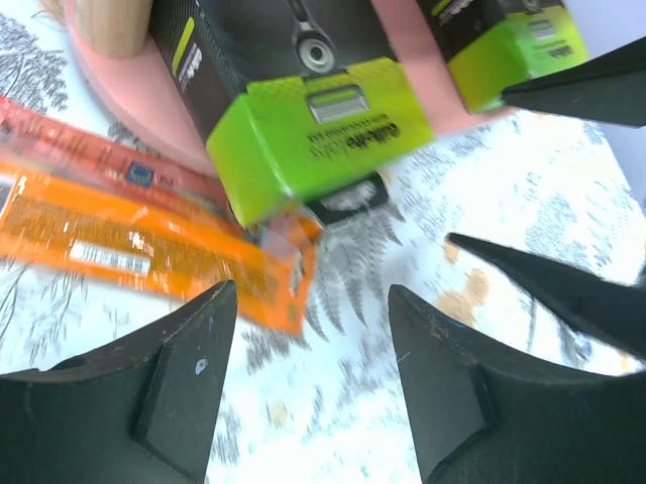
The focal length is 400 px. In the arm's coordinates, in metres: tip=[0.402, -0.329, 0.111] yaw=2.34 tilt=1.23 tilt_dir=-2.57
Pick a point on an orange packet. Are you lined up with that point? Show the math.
Orange packet: at (62, 224)
Spot straight below the gripper: (245, 314)
Gap right in the picture ≈ -0.089 m
Gap up in the picture ≈ 0.032 m
Picture right, in the arm's axes = (cos(yaw), sin(yaw)) = (cos(2.34), sin(2.34)) = (-0.696, 0.718)
Picture up, in the arm's axes = (-sin(yaw), cos(yaw)) = (-0.718, -0.696)
Move = gap right * picture right + gap up * picture up = -0.089 * (-0.696, 0.718) + 0.032 * (-0.718, -0.696) = (0.039, -0.086) m
Target = tip + move = (0.402, -0.329) + (0.039, -0.086) = (0.441, -0.415) m
Distance to move = sqrt(0.039^2 + (-0.086)^2) = 0.094 m
Lined up (within 0.02 m)? 0.094 >= 0.02, so no
